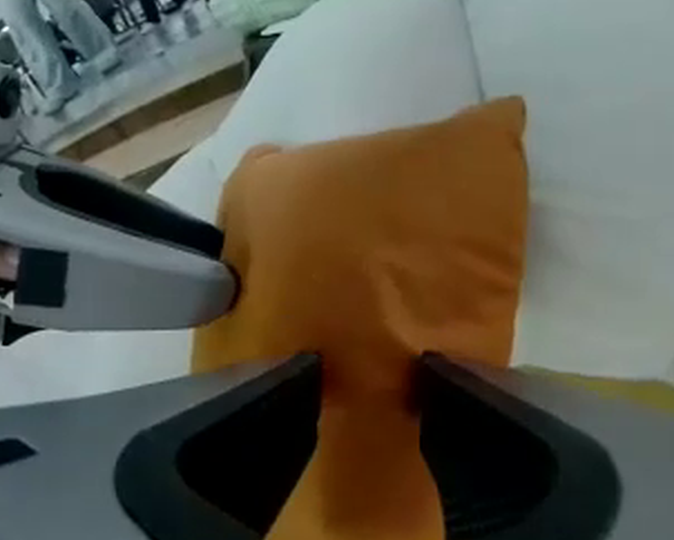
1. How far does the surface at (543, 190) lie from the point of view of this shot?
19.2 centimeters.
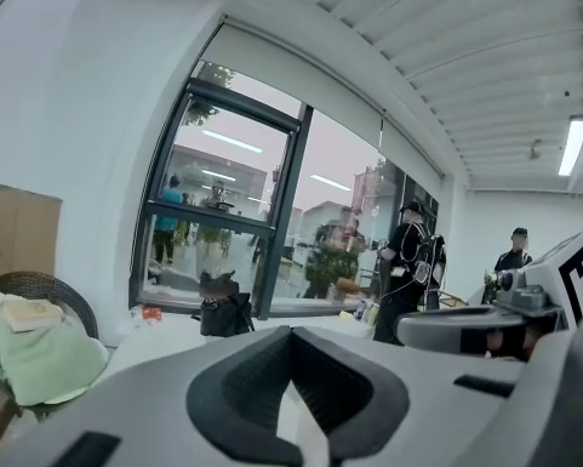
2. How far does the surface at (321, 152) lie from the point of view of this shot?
149.3 centimeters.
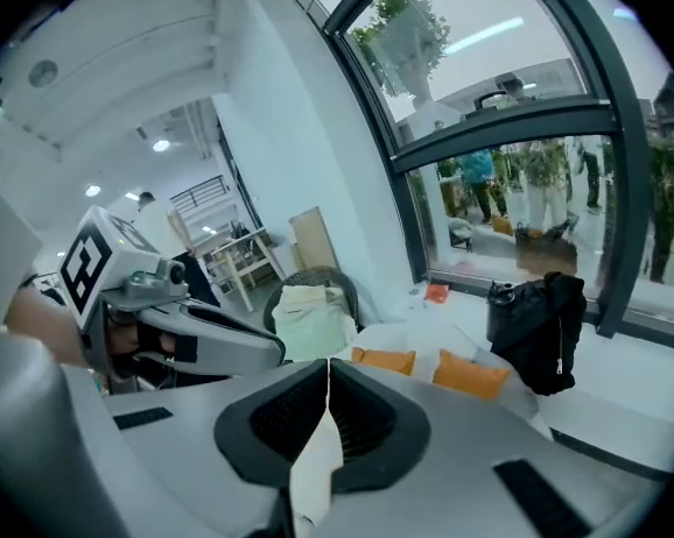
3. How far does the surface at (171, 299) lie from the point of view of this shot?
11.7 centimeters.
